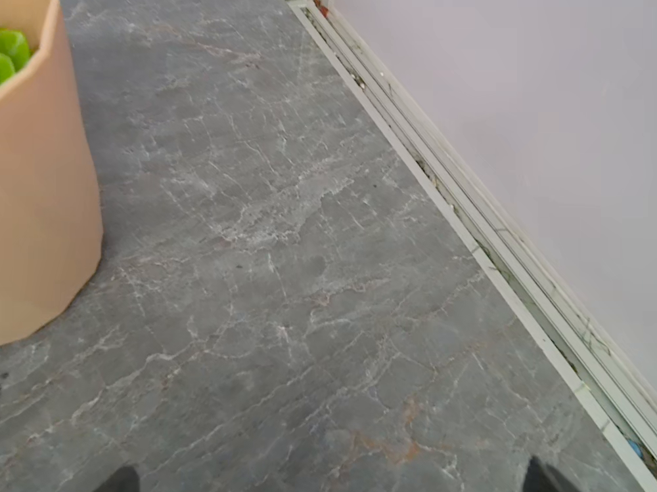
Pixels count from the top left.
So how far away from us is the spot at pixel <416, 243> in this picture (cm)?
27.7cm

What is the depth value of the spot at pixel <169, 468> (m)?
0.188m

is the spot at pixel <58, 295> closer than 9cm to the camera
no

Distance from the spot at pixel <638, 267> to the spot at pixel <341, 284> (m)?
0.190m

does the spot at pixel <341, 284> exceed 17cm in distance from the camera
yes

